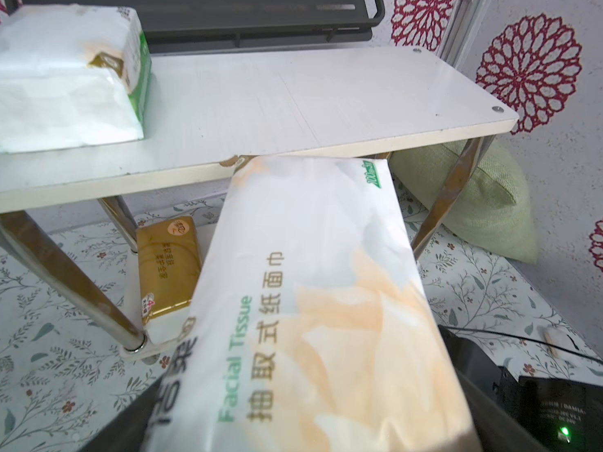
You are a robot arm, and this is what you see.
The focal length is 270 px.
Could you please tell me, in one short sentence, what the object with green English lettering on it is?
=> It is a pack of facial tissues.
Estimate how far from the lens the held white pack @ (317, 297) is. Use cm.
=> 7.7 centimetres
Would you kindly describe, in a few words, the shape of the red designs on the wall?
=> Round, like open flowers
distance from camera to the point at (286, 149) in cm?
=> 20.4 centimetres
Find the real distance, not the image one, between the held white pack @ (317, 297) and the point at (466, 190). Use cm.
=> 37.4 centimetres
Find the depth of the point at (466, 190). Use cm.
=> 36.8 centimetres
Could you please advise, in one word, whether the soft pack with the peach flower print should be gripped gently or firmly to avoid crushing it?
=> Gently
